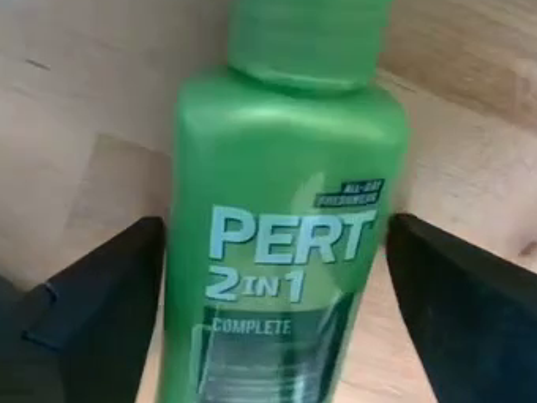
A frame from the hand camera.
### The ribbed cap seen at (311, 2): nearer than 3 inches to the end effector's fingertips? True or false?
True

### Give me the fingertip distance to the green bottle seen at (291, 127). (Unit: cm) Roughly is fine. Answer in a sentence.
The gap from the gripper tips to the green bottle seen at (291, 127) is around 4 centimetres.

